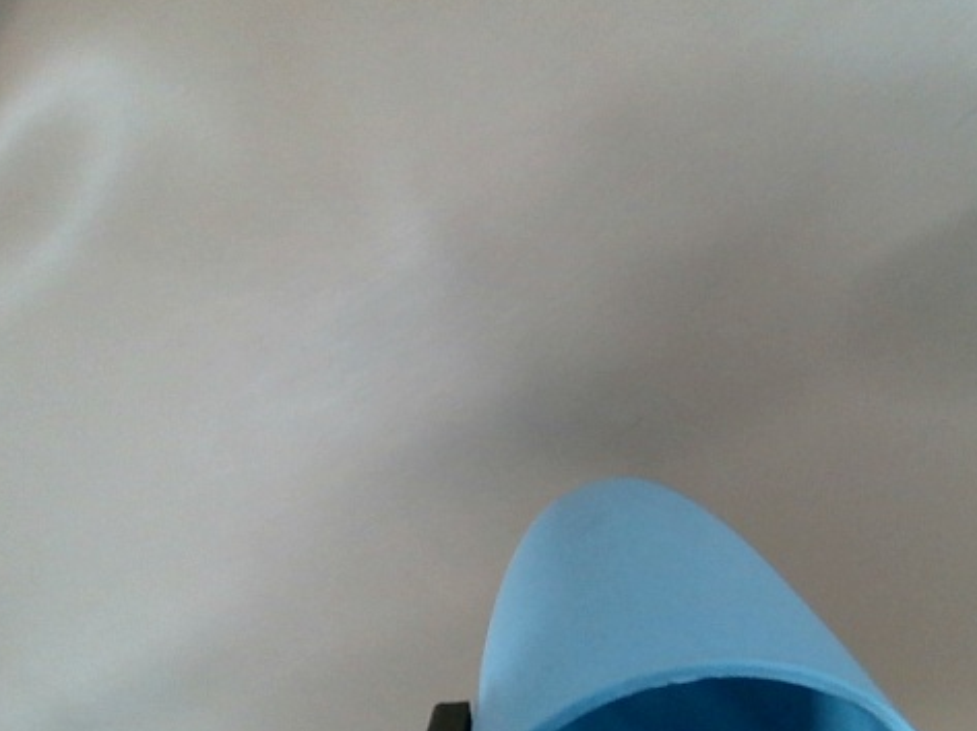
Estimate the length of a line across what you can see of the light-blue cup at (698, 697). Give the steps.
Real size: about 6.7 cm
Edge pixels: (474, 717), (875, 683)
Size in pixels = sqrt((875 - 474)^2 + (717 - 683)^2) = 402 px
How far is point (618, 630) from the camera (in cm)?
12.8
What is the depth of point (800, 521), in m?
0.339
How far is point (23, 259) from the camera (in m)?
0.430
